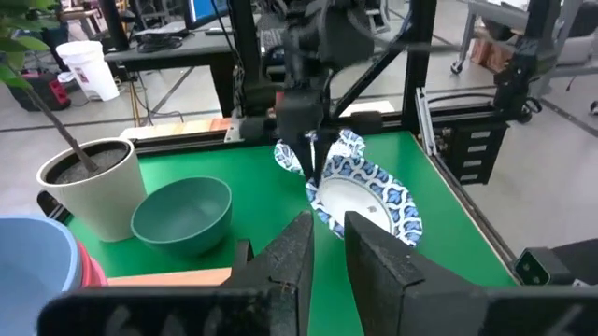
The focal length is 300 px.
Operator: Would you say the blue bowl @ [40, 257] is closer to the viewer than the teal bowl @ [181, 217], or farther from the viewer?
[A] closer
[B] farther
Robot: [A] closer
Operator: Check this for me: is the teal bowl @ [181, 217] wider than 0.33m?
[A] No
[B] Yes
Robot: [A] No
